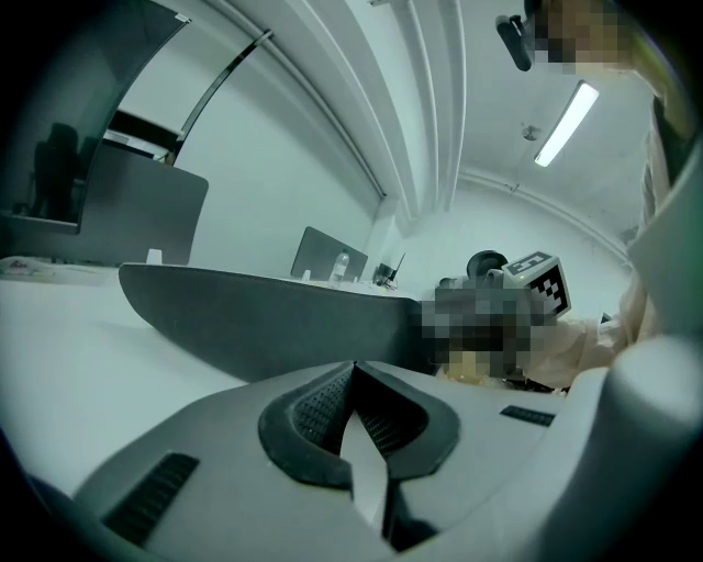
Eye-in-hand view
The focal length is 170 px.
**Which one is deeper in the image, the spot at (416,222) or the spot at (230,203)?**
Of the pair the spot at (230,203) and the spot at (416,222), the one farther out is the spot at (416,222).

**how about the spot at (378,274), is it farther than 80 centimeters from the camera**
Yes

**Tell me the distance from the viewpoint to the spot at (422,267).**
Relative to the camera, the spot at (422,267) sits at a depth of 234 centimeters.

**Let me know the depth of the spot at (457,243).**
The estimated depth of the spot at (457,243) from the camera is 214 centimeters.

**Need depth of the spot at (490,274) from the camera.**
Along the camera's viewing axis, the spot at (490,274) is 19 centimeters out.

